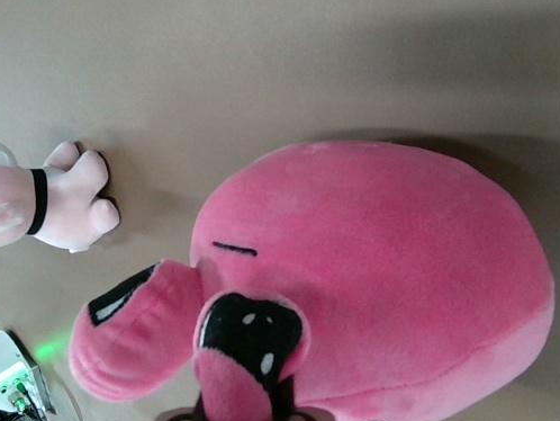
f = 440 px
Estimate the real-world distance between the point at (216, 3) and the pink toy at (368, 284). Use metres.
0.246
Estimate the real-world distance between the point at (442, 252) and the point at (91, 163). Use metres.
0.409
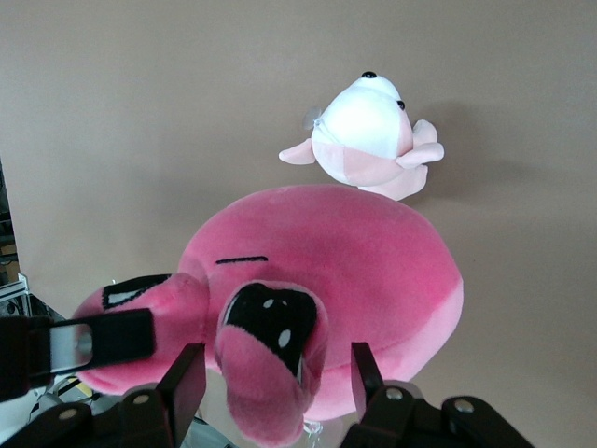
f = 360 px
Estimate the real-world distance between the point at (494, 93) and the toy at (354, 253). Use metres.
0.353
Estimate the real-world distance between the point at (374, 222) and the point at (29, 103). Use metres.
1.171
